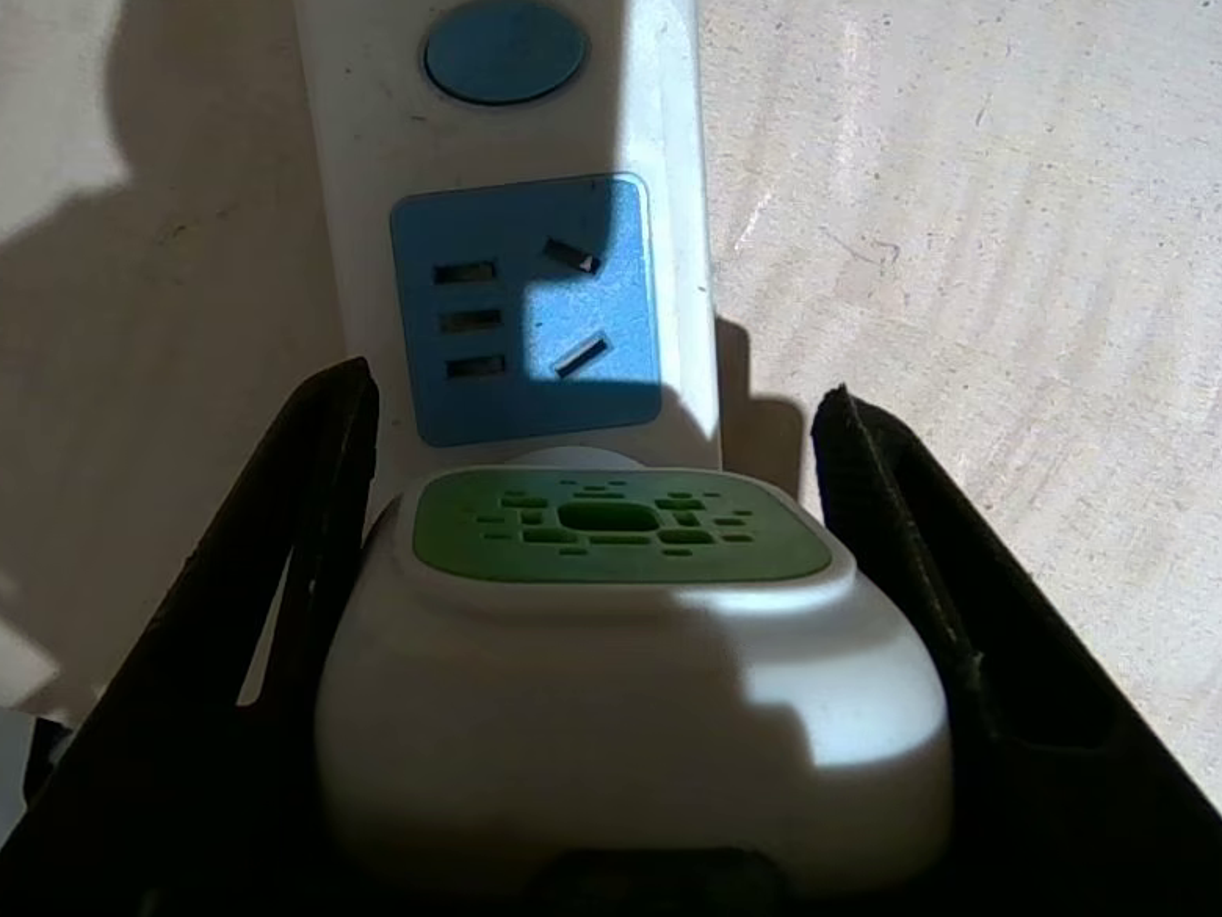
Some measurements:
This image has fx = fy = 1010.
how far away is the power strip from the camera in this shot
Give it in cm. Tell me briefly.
12.0cm or so.
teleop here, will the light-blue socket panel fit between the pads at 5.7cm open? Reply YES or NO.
YES.
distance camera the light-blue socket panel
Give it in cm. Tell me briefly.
Approximately 12.1cm.
